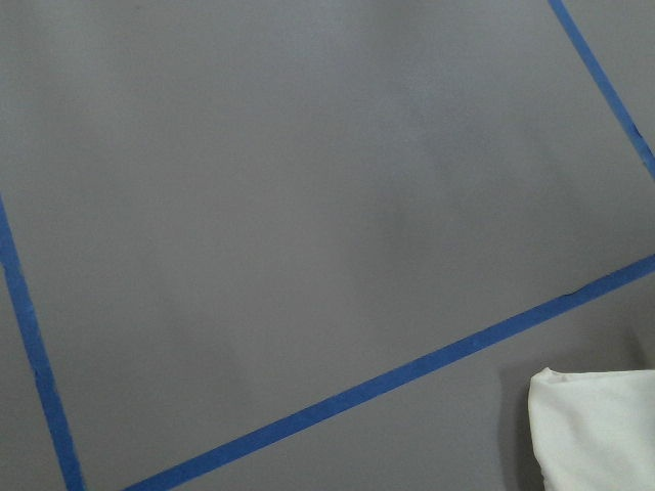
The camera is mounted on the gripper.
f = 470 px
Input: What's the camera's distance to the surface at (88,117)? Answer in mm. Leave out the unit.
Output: 298
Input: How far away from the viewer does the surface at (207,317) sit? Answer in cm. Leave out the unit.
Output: 27.7
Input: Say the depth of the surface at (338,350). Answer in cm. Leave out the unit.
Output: 27.8
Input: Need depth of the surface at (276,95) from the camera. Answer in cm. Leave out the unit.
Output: 31.0
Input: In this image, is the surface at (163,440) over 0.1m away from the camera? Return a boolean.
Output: true
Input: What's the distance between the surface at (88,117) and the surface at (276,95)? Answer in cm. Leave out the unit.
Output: 11.9
